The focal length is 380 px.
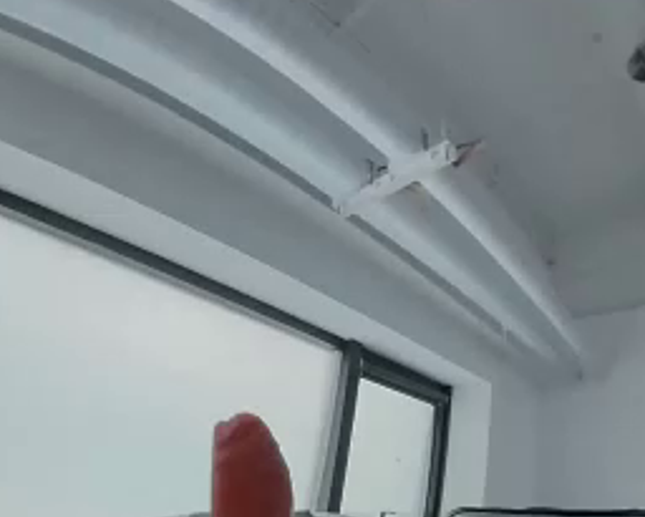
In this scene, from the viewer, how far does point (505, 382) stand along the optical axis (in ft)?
7.17

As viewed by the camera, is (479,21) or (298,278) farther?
(479,21)

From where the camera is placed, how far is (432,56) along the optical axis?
1.81 metres

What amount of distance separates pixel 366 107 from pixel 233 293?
0.81 meters

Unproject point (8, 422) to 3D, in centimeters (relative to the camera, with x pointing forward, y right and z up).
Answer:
(79.3, -89.4, -44.8)

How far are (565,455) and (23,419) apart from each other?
3.12 m

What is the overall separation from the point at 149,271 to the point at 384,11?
1.52 meters

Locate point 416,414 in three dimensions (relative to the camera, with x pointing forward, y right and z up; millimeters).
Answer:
(2007, 548, -849)

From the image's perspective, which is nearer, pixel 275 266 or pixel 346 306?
pixel 275 266

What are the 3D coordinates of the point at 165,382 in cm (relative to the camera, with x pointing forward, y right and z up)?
(116.7, -53.1, -41.5)

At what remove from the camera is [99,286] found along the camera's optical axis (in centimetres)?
111.0

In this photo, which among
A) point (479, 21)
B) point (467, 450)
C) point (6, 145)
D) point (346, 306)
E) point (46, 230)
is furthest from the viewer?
point (467, 450)

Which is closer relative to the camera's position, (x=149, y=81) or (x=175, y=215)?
(x=149, y=81)

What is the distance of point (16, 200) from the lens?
0.95 metres

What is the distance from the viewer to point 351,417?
5.270 feet

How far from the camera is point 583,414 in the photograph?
7.721 ft

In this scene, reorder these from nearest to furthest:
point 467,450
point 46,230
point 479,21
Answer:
point 46,230 → point 479,21 → point 467,450

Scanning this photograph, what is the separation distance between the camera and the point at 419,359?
5.964 ft

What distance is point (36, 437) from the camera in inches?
32.78

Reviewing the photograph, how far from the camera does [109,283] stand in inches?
44.75

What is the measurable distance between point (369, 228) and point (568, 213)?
1.99 meters

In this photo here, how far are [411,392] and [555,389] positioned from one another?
4.621 ft

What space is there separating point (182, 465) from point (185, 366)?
352mm
